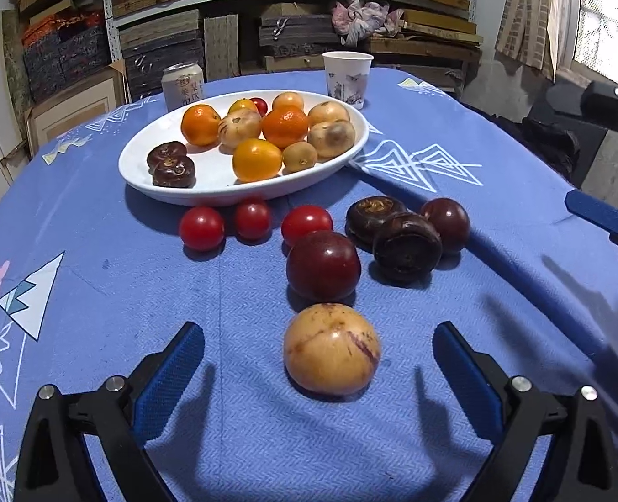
depth reading for the surface at (407,19): 96 centimetres.
measured depth of the surface at (275,280): 17 centimetres.
distance camera to the surface at (207,314): 15 centimetres.
nearer of the surface at (203,29) and the surface at (182,378): The surface at (182,378).
the surface at (202,403) distance from lens: 12 centimetres.
3D dist the surface at (207,314) to the surface at (275,280): 5 centimetres.
camera-to-surface at (289,301) distance: 16 centimetres.
